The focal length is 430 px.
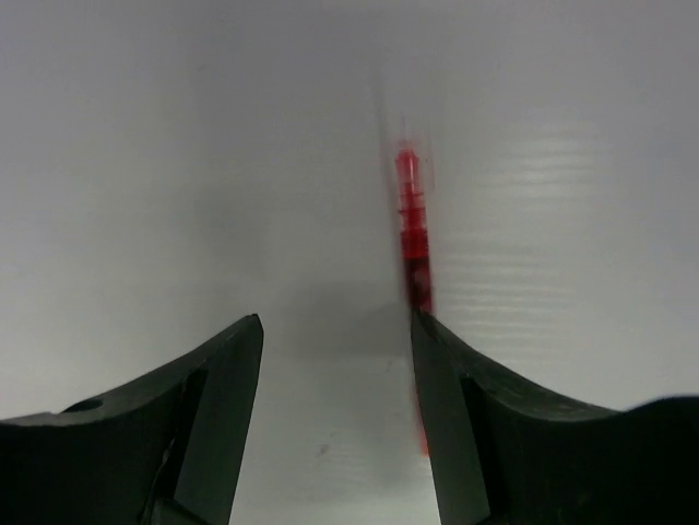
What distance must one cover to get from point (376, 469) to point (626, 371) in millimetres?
104

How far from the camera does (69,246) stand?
16.8 cm

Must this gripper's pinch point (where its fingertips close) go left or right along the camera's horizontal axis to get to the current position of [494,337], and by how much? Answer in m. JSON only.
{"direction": "right", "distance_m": 0.059}

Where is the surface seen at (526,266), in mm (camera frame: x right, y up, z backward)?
(65, 0, -159)

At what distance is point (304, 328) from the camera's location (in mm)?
167

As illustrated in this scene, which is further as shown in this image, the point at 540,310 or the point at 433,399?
the point at 540,310

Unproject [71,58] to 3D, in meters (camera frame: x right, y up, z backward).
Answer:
(-0.104, 0.077, -0.158)

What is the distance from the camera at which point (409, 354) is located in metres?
0.166

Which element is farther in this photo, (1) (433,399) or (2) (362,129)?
(2) (362,129)

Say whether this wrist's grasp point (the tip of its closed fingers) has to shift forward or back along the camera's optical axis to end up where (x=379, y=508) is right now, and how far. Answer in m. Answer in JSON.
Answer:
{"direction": "forward", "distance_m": 0.026}

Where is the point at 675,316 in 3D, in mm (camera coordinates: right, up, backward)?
(120, -19, -158)

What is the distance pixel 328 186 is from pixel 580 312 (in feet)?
0.344

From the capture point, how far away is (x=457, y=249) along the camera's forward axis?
0.160 m

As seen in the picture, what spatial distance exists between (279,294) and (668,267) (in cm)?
14.5

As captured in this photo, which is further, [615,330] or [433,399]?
[615,330]

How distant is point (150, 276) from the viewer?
0.168m

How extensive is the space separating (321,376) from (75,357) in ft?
0.331

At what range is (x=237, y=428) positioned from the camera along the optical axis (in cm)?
11.6

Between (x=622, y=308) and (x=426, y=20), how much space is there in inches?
4.98

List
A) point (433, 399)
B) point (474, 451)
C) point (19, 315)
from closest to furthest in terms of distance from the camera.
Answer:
point (474, 451) < point (433, 399) < point (19, 315)

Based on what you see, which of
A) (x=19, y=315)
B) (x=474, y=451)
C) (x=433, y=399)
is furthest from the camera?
(x=19, y=315)

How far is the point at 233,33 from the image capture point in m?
0.154

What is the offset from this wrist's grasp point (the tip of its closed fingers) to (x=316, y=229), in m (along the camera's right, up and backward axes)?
(-0.008, 0.033, -0.012)

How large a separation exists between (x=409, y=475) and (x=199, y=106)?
164 millimetres

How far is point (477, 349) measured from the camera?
6.47 inches

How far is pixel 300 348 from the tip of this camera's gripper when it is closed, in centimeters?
2.7

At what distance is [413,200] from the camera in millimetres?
158
